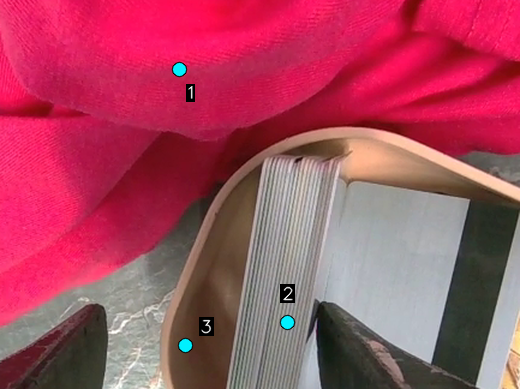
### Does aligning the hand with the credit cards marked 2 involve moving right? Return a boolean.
True

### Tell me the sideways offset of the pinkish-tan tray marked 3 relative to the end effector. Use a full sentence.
The horizontal offset in the image from the tool tip to the pinkish-tan tray marked 3 is 7 millimetres to the left.

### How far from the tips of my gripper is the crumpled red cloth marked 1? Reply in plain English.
Distance from the fingertips to the crumpled red cloth marked 1: 83 millimetres.

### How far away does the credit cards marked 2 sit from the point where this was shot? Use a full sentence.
The camera is separated from the credit cards marked 2 by 128 millimetres.

